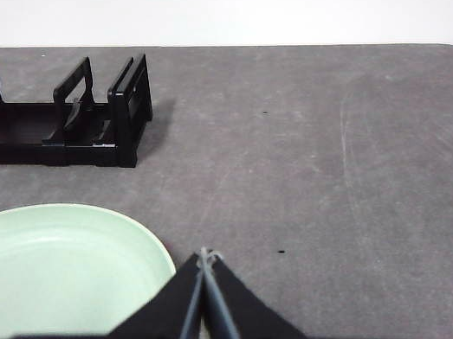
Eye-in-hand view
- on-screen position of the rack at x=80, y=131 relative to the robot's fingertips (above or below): above
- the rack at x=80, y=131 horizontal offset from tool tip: left: 0.14 m
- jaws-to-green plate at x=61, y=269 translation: left: 0.11 m, down: 0.09 m, forward: 0.13 m
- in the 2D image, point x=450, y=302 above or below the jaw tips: below
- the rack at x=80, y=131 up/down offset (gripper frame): down: 0.03 m
